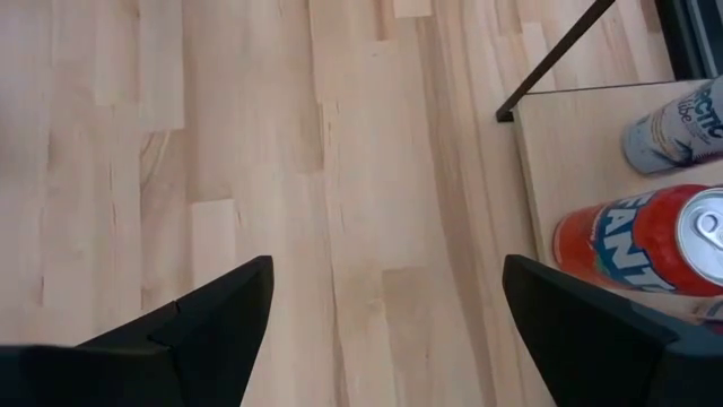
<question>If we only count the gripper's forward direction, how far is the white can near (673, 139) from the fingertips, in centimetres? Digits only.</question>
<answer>18.1</answer>
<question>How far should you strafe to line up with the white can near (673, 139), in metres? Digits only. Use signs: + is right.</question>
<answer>+0.230</answer>
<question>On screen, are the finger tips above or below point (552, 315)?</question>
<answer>above</answer>
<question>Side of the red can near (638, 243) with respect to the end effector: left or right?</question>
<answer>right</answer>
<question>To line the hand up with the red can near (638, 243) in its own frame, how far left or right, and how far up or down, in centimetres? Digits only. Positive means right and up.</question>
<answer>[+15.5, -4.1]</answer>
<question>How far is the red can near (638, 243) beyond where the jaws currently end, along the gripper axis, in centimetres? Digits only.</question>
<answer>9.7</answer>
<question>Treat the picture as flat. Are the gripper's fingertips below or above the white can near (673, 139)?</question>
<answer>below</answer>
